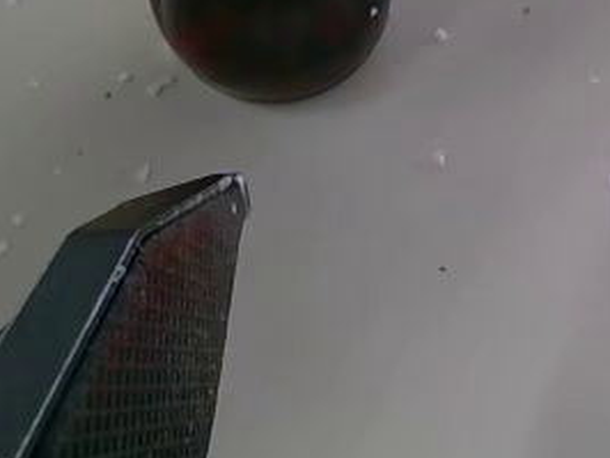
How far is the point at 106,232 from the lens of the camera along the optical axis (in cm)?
8.1

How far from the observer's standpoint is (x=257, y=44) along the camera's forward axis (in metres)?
0.201

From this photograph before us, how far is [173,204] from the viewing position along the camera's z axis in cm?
9.0

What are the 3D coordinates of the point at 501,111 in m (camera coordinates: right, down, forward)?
(0.048, -0.029, 0.217)

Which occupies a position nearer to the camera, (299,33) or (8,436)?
(8,436)

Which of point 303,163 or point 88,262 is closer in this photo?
point 88,262

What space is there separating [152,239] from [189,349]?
11 mm

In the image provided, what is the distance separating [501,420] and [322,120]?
0.276 feet

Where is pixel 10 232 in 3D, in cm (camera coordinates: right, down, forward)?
(-6.6, 0.0, 21.4)

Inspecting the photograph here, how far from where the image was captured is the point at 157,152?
22.1 cm

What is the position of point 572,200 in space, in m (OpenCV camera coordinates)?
(0.062, -0.006, 0.203)

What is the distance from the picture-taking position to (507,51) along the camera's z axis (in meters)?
0.225

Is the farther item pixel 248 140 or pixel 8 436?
pixel 248 140

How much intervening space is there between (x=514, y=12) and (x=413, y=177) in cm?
5.7

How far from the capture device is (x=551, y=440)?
0.178 metres

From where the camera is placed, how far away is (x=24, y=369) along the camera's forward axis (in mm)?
67

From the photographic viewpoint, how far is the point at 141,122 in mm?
226

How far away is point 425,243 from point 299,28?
0.183 feet

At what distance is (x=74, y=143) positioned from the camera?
225mm

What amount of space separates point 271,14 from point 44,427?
0.478 ft

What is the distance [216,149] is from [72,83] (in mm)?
43
